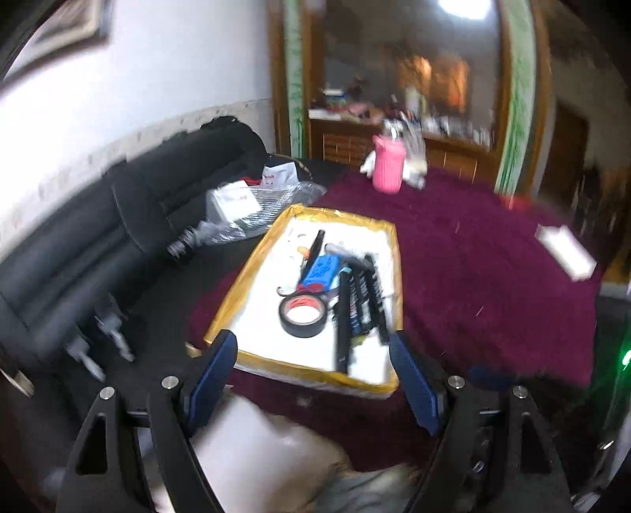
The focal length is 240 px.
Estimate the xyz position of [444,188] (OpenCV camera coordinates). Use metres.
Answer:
(0.402, -0.237, 0.639)

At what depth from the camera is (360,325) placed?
25.8 cm

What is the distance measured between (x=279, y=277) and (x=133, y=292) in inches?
31.24

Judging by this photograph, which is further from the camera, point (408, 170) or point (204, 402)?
point (408, 170)

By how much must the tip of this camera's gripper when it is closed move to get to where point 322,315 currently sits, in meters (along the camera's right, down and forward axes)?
(0.011, 0.021, 0.142)

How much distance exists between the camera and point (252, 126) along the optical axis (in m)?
1.563

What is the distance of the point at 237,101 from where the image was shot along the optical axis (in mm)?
1355

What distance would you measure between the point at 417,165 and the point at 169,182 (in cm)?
102.3

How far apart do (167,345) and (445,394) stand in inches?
30.13

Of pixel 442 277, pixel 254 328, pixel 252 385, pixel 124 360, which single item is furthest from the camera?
pixel 124 360

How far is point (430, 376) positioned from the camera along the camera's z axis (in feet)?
0.243

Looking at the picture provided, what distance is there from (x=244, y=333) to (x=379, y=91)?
63.28 inches

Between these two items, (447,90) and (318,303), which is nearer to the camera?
(318,303)

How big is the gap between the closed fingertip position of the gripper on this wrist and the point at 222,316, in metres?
0.142

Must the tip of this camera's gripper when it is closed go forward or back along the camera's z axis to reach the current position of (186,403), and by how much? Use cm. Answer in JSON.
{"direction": "back", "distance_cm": 6.9}

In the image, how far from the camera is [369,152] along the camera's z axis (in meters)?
1.325

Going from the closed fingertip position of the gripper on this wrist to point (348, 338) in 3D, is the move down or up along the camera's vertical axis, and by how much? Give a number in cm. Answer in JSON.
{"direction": "down", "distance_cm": 3.9}

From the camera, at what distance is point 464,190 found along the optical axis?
2.126 feet

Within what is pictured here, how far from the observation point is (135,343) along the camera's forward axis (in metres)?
0.600

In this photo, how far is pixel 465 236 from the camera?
0.439 metres

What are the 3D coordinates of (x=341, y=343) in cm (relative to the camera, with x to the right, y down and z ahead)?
(2.9, 7.8, 23.3)

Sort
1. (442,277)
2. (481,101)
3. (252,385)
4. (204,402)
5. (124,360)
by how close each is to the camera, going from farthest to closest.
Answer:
1. (481,101)
2. (124,360)
3. (442,277)
4. (252,385)
5. (204,402)

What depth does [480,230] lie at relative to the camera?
462mm

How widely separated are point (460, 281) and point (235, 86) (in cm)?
175.9

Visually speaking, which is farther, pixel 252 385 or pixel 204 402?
pixel 252 385

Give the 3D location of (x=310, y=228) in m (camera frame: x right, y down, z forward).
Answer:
(-0.004, -0.066, 0.422)

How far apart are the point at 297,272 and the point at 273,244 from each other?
0.065 metres
